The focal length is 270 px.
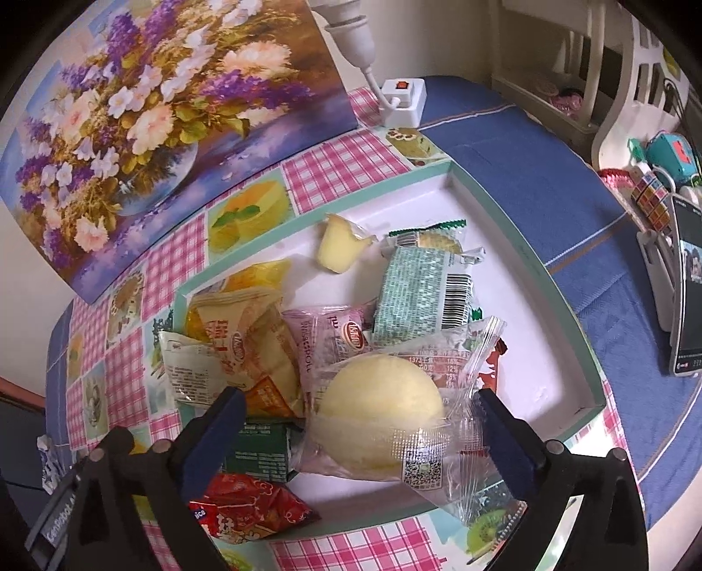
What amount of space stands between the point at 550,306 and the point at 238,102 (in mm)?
384

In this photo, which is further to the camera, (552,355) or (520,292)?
(520,292)

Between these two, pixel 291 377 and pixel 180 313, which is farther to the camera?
pixel 180 313

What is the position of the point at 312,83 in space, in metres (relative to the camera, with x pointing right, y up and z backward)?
(-0.053, 0.276, -0.240)

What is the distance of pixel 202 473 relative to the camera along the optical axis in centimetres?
6.3

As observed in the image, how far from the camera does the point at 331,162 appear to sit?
0.284m

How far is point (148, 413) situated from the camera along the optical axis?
8.71 inches

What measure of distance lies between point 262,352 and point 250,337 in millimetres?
14

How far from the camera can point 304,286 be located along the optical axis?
22.3cm

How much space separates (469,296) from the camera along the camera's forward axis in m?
0.133

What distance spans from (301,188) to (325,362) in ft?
0.696

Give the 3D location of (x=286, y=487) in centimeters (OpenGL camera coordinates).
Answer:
(-5.0, -12.7, -15.8)

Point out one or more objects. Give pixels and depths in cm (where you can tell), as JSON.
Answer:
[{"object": "red packet", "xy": [250, 512]}, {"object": "clear-wrapped round bun", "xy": [382, 406]}, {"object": "orange-yellow cake packet", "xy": [246, 347], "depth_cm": 14.7}, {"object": "pink Swiss roll packet", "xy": [327, 338], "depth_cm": 15.8}, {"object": "green-white packet", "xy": [417, 294], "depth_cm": 14.4}, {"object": "white tray", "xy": [537, 351], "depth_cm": 15.9}]

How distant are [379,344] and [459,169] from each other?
17.0 centimetres

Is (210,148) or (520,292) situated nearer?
(520,292)

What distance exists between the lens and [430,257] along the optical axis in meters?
0.149

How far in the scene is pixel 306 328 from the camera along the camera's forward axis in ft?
0.543

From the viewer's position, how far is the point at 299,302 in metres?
0.219
